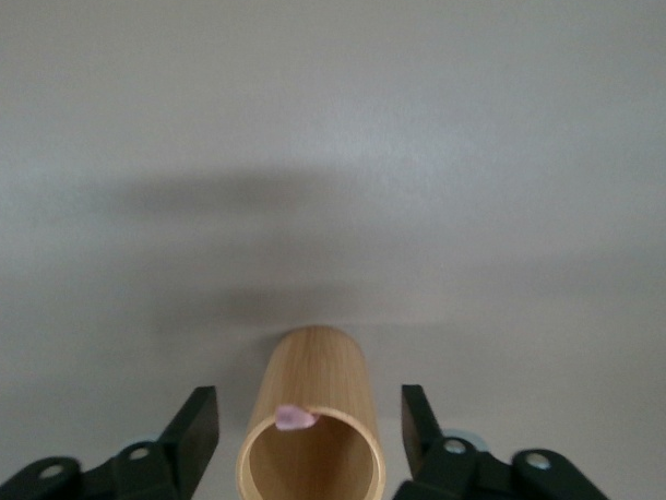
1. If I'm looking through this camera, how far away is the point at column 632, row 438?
369 mm
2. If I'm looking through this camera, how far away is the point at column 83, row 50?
308 mm
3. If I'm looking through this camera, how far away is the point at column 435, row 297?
345 mm
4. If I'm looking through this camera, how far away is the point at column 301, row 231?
334 mm
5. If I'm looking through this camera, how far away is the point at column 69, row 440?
362 mm
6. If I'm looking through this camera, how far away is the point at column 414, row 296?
344 mm
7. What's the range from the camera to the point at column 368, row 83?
315 mm
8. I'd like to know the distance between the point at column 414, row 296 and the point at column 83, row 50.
312 mm
